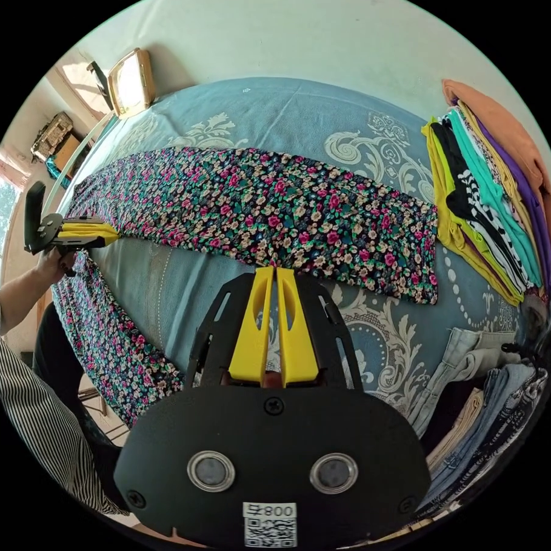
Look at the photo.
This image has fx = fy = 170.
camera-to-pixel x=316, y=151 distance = 27.8 cm
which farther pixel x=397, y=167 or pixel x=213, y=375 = pixel x=397, y=167
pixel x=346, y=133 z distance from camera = 28.6 cm
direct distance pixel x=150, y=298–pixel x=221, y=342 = 26.5 cm
